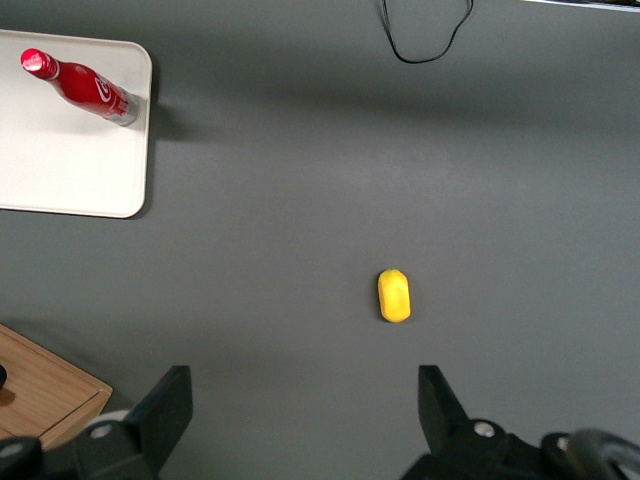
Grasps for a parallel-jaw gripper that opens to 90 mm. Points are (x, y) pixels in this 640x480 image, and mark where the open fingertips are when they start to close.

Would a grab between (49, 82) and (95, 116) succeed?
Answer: No

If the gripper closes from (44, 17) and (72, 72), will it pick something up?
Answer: No

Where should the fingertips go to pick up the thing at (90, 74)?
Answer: [[49, 94], [69, 56]]

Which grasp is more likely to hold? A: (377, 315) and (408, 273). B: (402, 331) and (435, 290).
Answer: A

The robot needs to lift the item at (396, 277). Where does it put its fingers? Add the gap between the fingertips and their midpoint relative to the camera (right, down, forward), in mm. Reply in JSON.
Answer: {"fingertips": [[371, 296], [411, 292]], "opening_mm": 62, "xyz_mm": [105, 85, 604]}

